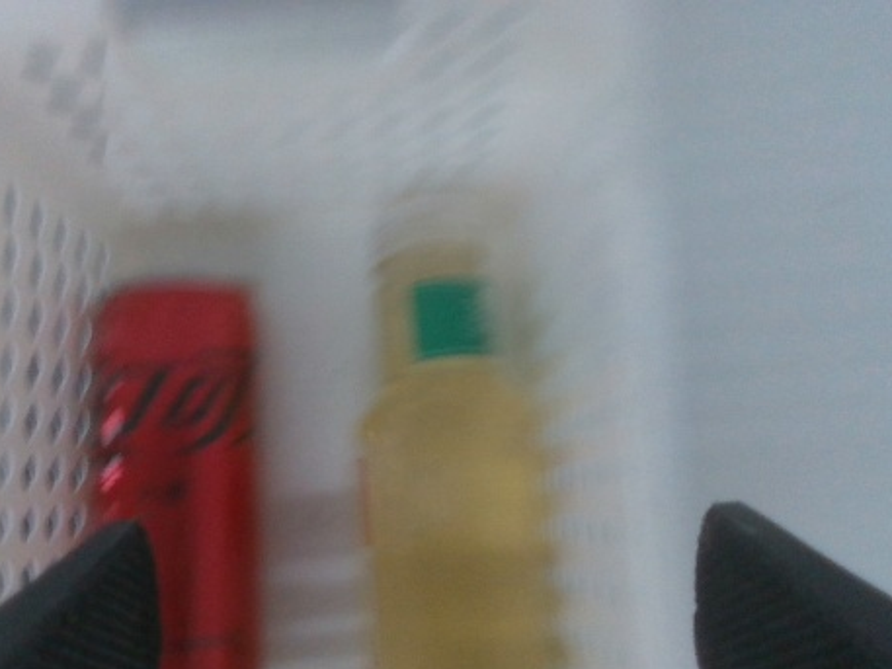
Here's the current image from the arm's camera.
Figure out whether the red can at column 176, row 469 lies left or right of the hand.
Left
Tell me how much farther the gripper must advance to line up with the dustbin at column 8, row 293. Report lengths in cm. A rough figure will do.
15 centimetres
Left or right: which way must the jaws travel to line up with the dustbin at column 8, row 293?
Left
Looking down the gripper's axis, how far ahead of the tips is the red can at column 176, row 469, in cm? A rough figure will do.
13 centimetres
